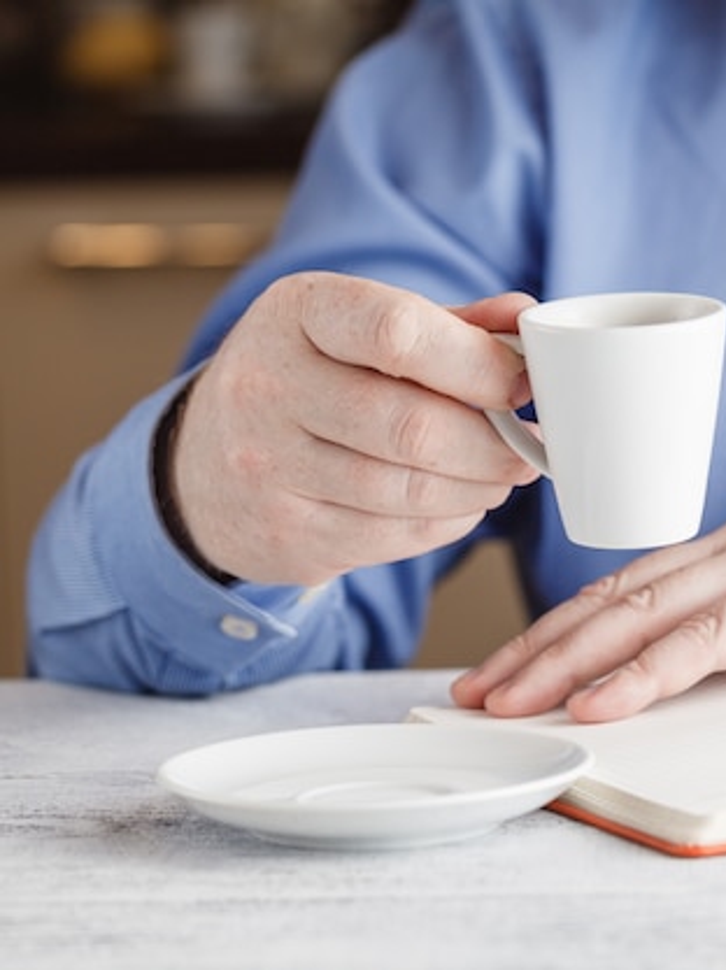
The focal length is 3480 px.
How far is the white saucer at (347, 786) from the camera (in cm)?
89.2
